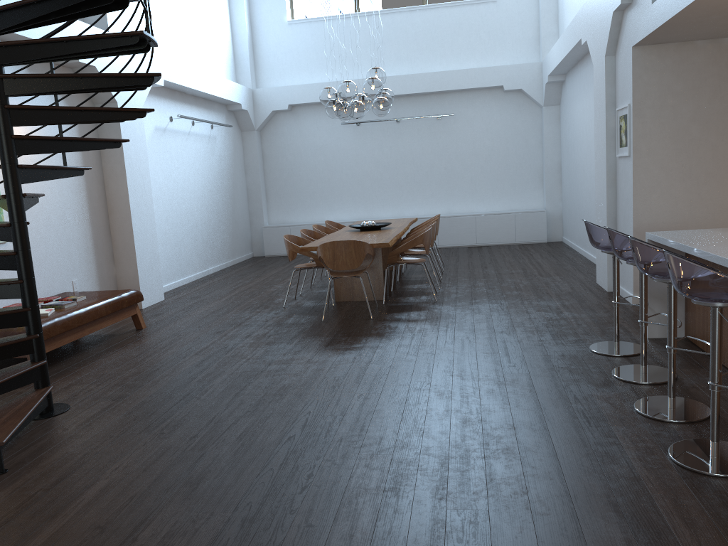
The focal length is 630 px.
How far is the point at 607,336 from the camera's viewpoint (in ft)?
17.2

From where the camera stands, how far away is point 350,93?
719 cm

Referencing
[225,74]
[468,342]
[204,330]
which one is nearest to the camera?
[468,342]

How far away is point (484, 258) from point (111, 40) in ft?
24.7

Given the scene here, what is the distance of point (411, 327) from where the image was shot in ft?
19.8

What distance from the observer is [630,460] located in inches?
120

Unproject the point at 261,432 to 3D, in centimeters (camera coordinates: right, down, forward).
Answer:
(-60, 94, 370)

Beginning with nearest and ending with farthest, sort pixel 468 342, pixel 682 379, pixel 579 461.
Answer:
pixel 579 461 → pixel 682 379 → pixel 468 342

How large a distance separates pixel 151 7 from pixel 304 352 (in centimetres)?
645

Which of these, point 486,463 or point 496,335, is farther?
point 496,335

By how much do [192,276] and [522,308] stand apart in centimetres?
569

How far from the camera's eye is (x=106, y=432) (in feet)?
12.7

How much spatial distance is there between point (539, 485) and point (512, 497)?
0.55ft

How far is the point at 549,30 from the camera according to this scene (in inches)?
455

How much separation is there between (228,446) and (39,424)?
4.79 ft

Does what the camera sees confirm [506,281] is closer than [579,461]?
No

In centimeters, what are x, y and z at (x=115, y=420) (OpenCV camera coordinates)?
(-160, 95, 407)

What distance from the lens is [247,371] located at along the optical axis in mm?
4951

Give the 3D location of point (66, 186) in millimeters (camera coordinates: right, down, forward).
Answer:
(-3314, -962, 7022)

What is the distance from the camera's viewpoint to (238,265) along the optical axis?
1175 centimetres

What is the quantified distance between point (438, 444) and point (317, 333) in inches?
110

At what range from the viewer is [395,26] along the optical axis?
12.2m

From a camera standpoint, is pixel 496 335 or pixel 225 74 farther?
pixel 225 74
